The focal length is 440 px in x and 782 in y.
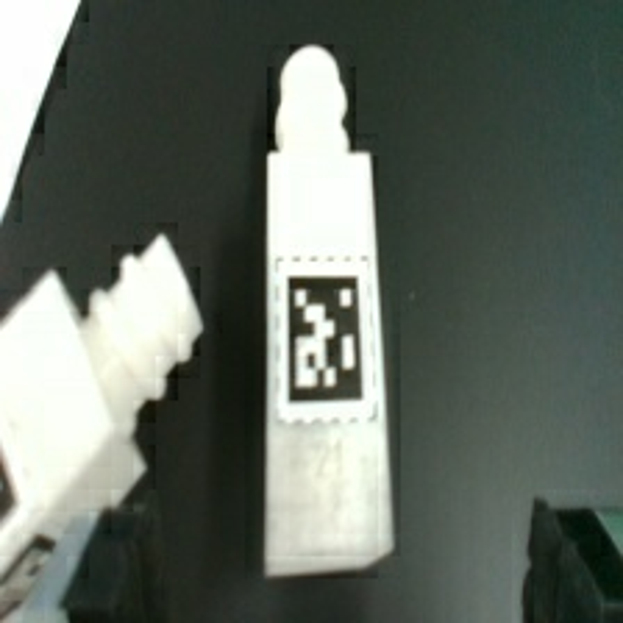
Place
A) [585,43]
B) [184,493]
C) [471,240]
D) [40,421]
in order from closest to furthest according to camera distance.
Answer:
[40,421] < [184,493] < [471,240] < [585,43]

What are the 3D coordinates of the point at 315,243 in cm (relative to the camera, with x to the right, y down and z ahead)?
(0.0, -1.0, 12.2)

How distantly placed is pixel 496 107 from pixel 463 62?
17 mm

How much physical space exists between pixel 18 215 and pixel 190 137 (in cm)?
5.8

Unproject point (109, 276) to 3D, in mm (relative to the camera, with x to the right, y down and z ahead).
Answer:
(-68, -6, 146)

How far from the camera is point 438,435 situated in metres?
0.147

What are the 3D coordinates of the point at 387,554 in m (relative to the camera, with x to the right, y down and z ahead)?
(0.023, 0.044, 0.137)

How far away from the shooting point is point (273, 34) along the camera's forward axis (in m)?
0.173

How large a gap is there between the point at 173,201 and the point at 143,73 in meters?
0.032

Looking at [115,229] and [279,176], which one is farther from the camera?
[115,229]

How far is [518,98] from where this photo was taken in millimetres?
181

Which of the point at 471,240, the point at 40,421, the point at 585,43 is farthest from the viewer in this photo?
the point at 585,43

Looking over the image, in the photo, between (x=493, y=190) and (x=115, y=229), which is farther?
(x=493, y=190)

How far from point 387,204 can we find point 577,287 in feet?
0.240

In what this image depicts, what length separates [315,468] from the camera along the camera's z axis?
0.355 ft

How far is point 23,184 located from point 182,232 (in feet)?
0.175

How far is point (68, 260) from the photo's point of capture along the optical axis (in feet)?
0.477

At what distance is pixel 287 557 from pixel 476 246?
3.98 inches

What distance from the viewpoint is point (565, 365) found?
158 mm

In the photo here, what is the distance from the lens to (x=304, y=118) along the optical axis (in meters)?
0.139

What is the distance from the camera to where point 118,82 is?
16.1 centimetres

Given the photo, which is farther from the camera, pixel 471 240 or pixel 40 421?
pixel 471 240

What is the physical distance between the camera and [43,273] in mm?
143
